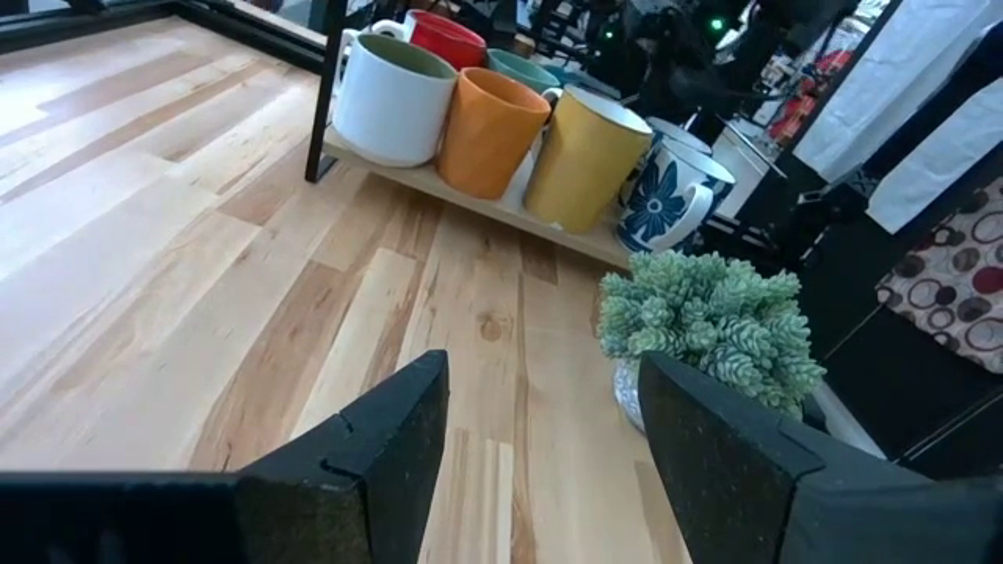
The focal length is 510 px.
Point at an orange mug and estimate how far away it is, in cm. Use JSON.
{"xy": [499, 112], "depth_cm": 43.1}
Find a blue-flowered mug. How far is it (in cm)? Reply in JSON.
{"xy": [684, 185], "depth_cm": 47.3}
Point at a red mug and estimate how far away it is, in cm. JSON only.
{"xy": [433, 32], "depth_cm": 51.3}
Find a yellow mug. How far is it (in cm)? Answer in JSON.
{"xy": [597, 141], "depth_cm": 44.7}
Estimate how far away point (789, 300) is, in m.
0.346
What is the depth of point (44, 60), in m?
0.469
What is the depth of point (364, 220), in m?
0.471
